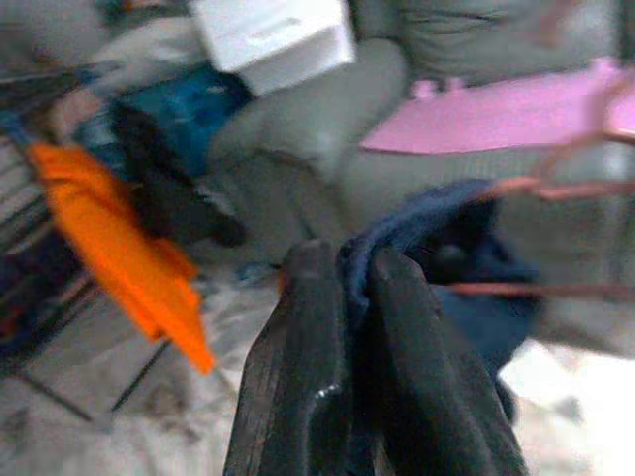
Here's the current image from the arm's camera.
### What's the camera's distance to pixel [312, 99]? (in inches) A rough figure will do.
38 in

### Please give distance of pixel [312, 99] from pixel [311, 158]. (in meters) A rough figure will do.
0.18 m

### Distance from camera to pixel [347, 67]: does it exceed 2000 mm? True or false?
false

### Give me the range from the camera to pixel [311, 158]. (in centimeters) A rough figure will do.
88 cm

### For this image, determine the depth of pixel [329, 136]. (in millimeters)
903 mm

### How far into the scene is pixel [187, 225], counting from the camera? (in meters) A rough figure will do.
0.87 m

